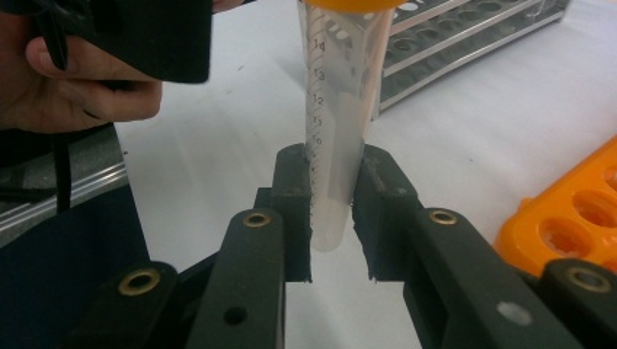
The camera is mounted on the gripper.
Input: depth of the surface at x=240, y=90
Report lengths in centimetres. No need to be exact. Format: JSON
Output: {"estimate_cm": 30}
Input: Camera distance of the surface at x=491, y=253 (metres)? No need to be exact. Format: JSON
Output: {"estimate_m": 0.06}
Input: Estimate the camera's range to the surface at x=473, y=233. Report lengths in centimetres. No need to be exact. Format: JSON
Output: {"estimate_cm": 7}
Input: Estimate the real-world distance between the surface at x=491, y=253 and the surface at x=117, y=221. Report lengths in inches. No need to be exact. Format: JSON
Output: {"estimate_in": 11}
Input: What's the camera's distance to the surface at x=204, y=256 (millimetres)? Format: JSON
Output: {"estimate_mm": 190}
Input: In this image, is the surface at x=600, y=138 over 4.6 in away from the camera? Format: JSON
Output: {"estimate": true}
